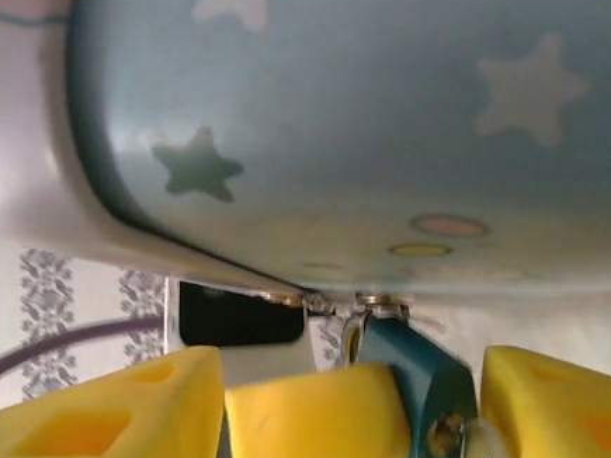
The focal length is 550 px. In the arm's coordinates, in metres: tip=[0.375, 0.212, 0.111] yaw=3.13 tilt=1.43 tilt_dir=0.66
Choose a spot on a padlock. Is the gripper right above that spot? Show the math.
Padlock: pixel (413, 384)
Where the gripper would land: (361, 371)
Offset right in the picture ≈ 0.004 m
Offset up in the picture ≈ 0.002 m
Picture right, in the arm's axes = (cos(yaw), sin(yaw)) = (cos(3.13), sin(3.13)) = (-1.000, 0.012)
Picture up, in the arm's axes = (-sin(yaw), cos(yaw)) = (-0.012, -1.000)
Move = offset right * picture right + offset up * picture up = 0.004 * (-1.000, 0.012) + 0.002 * (-0.012, -1.000) = (-0.004, -0.002) m
New position = tip + move = (0.375, 0.212) + (-0.004, -0.002) = (0.371, 0.210) m
Length of the move = sqrt((-0.004)^2 + (-0.002)^2) = 0.004 m
Lined up (within 0.02 m)? 0.004 < 0.02, so yes
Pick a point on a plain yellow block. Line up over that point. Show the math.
Plain yellow block: pixel (306, 426)
Where the gripper would land: (361, 371)
Offset right in the picture ≈ 0.006 m, after correcting for the viewing angle (in raw pixels, the point is left of the landing spot)
Offset up in the picture ≈ -0.006 m
Picture right, in the arm's axes = (cos(yaw), sin(yaw)) = (cos(3.13), sin(3.13)) = (-1.000, 0.012)
Picture up, in the arm's axes = (-sin(yaw), cos(yaw)) = (-0.012, -1.000)
Move = offset right * picture right + offset up * picture up = 0.006 * (-1.000, 0.012) + (-0.006) * (-0.012, -1.000) = (-0.006, 0.006) m
New position = tip + move = (0.375, 0.212) + (-0.006, 0.006) = (0.369, 0.218) m
Length of the move = sqrt((-0.006)^2 + 0.006^2) = 0.008 m
Lined up before moving (within 0.02 m)? 0.008 < 0.02, so yes
